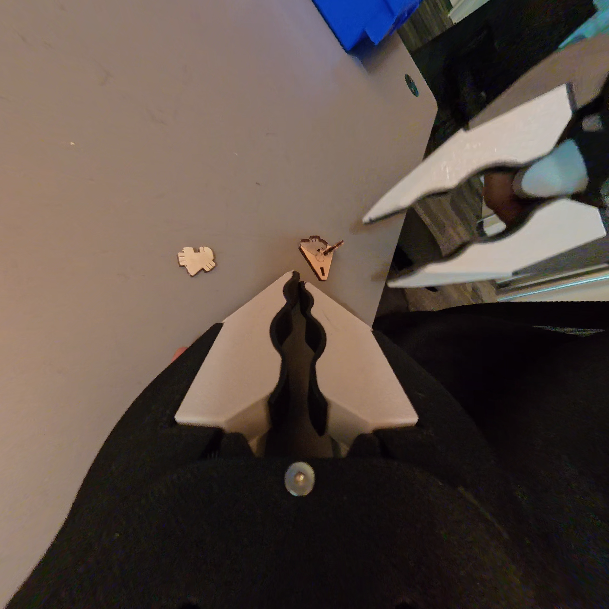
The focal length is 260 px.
Operator: What's the camera depth reading for the spot at (395, 0)? Tell me briefly.
Robot: Estimated at 0.230 m.
Operator: does the camera sit more than 0.08 m from the grey table at (164, 132)
Robot: yes
Operator: Depth to the blue bin at (362, 19), please. Tell me briefly.
Robot: Looks like 0.250 m.
Operator: I need to know: is the spot at (605, 403) nearer the camera than the spot at (48, 239) is?
Robot: no
